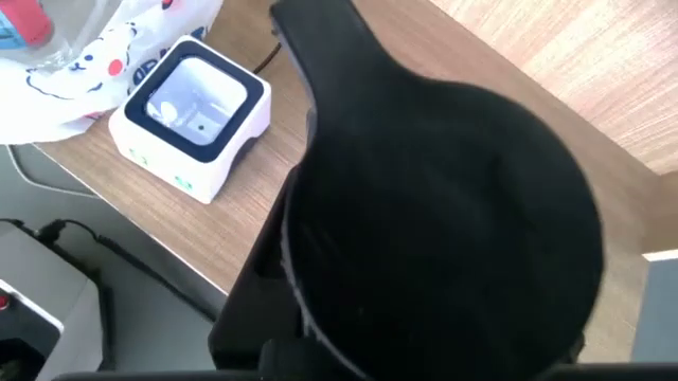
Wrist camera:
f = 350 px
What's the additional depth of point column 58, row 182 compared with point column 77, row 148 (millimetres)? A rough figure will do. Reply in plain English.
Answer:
The camera's distance to point column 58, row 182 is greater than its distance to point column 77, row 148 by 622 millimeters.
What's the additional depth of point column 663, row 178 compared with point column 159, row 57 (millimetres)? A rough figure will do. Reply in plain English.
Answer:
The camera's distance to point column 663, row 178 is greater than its distance to point column 159, row 57 by 187 millimeters.
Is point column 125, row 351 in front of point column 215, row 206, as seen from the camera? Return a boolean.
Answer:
false
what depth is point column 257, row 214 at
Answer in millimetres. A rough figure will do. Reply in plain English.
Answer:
Point column 257, row 214 lies at roughly 342 millimeters from the camera.
